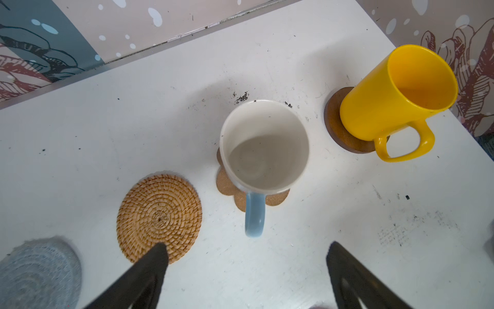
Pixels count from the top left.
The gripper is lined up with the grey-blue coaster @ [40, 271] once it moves 239 mm left and 119 mm down.
